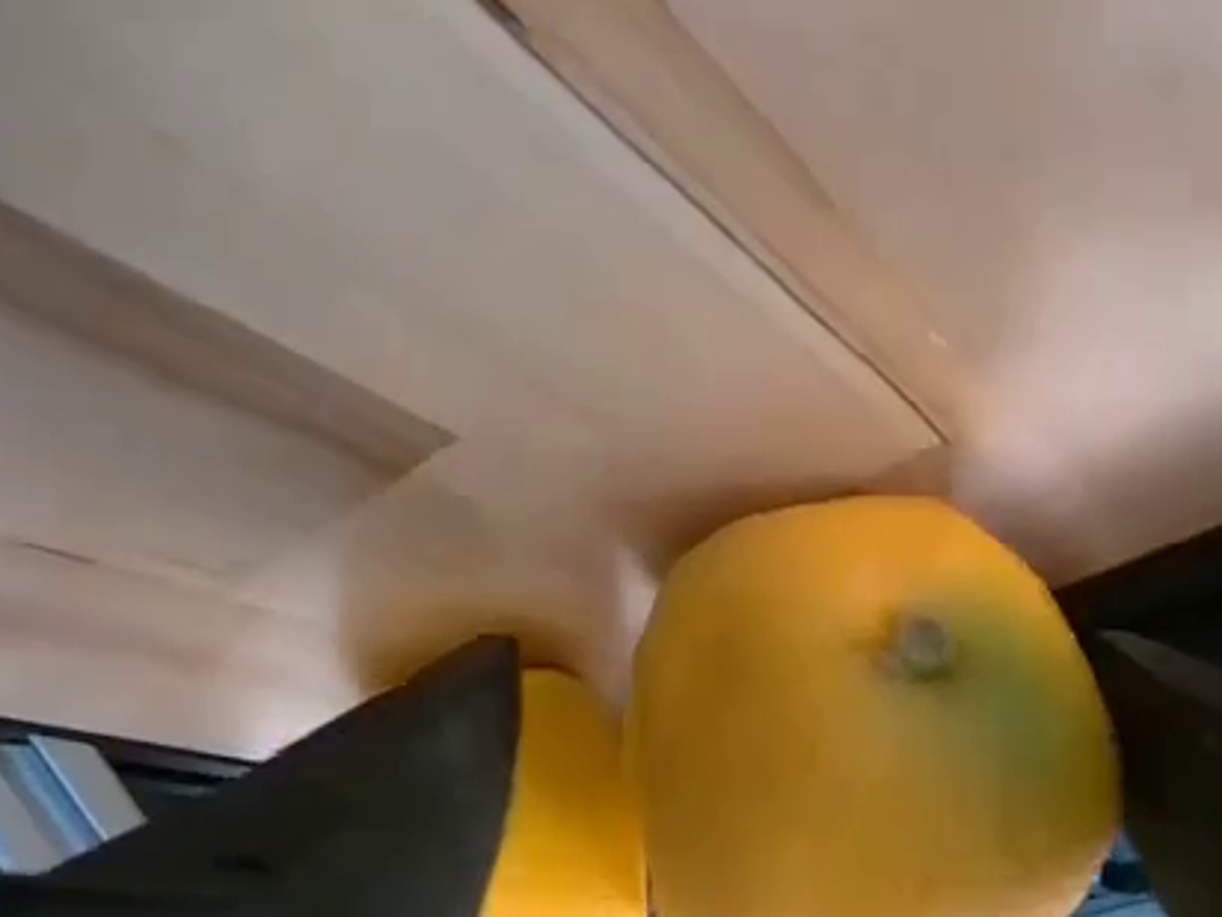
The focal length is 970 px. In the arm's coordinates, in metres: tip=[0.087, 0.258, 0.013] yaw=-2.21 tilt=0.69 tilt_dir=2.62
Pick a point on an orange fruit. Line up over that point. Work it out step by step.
Orange fruit: at (864, 749)
Where the gripper would land: (828, 674)
Error right in the picture: about 0.001 m
Error up in the picture: about 0.014 m (measured parallel to the ground, though from here the point appears below the landing spot)
Picture right, in the arm's axes = (cos(yaw), sin(yaw)) = (cos(-2.21), sin(-2.21)) = (-0.597, -0.803)
Picture up, in the arm's axes = (-sin(yaw), cos(yaw)) = (0.803, -0.597)
Move = error right * picture right + error up * picture up = 0.001 * (-0.597, -0.803) + 0.014 * (0.803, -0.597) = (0.011, -0.009) m
Target = tip + move = (0.087, 0.258) + (0.011, -0.009) = (0.098, 0.249) m
Length of the move = sqrt(0.011^2 + (-0.009)^2) = 0.014 m
Lined up already (within 0.02 m)? 0.014 < 0.02, so yes
